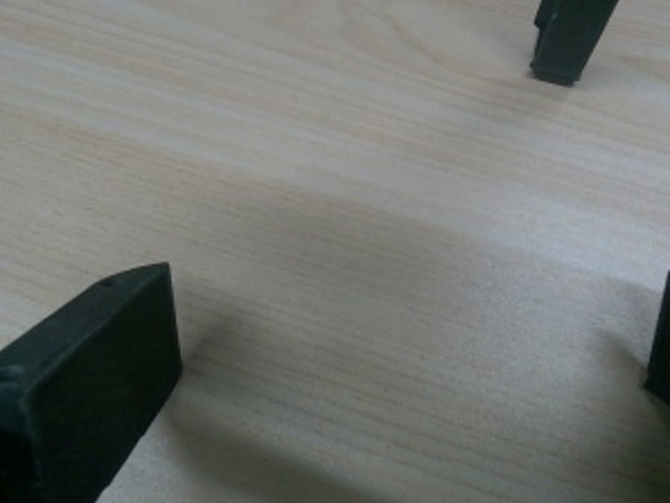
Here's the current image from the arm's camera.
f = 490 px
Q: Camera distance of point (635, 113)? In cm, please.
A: About 12.5 centimeters.
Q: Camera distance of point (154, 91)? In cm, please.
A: About 13.9 centimeters.
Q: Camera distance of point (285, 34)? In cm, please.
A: About 14.6 centimeters.
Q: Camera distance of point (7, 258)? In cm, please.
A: About 11.7 centimeters.
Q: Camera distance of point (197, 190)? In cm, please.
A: About 12.3 centimeters.
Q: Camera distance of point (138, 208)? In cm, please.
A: About 12.2 centimeters.
